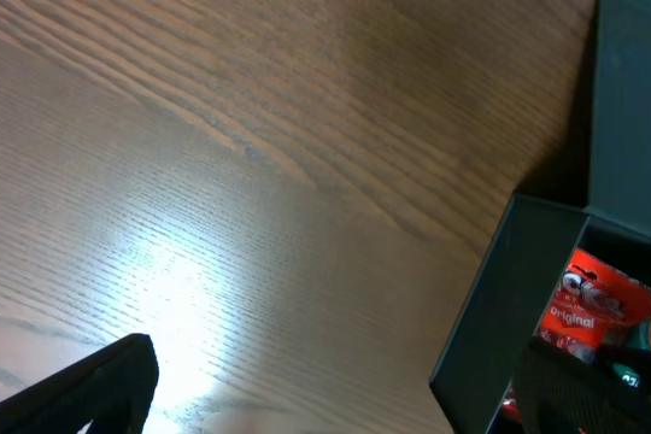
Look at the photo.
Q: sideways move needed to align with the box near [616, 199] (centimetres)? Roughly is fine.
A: 18 right
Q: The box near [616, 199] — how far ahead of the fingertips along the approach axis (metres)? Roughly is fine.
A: 0.15
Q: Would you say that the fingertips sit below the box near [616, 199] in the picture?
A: yes
